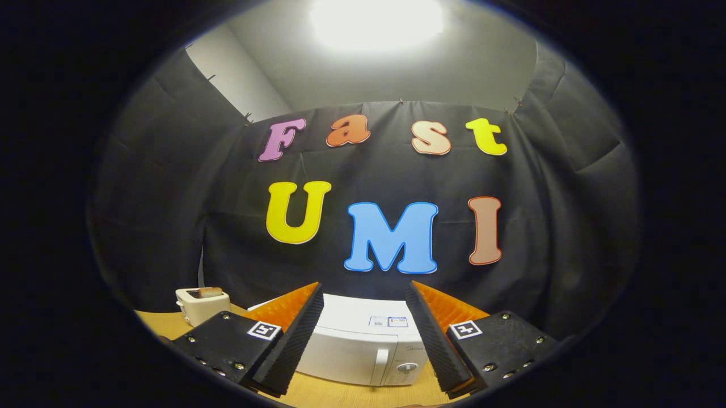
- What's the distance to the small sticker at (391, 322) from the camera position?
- Approximately 34.3 centimeters.
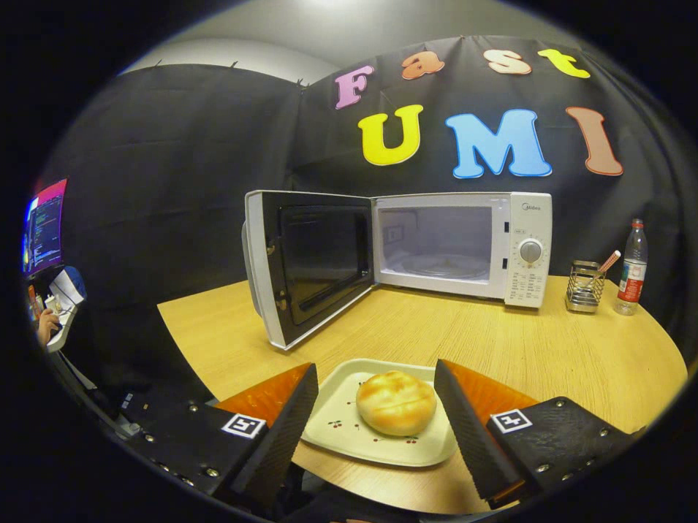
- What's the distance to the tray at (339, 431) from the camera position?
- Approximately 17.4 centimeters.
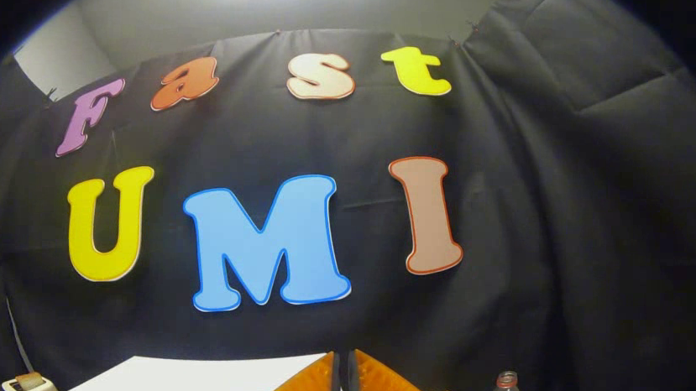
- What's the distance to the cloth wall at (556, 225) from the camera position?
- Approximately 53.3 centimeters.
